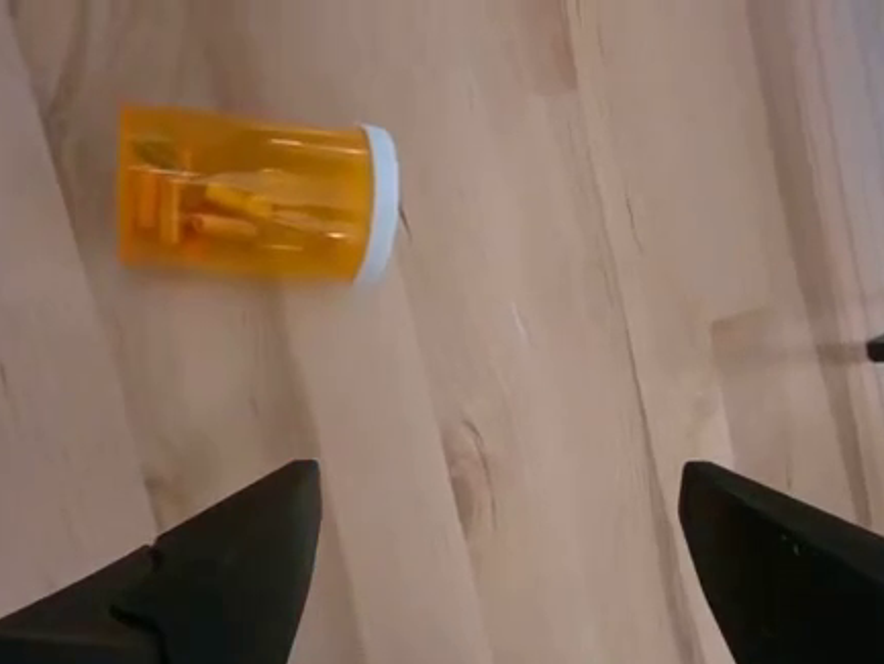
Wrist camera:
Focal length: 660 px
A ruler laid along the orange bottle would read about 71mm.
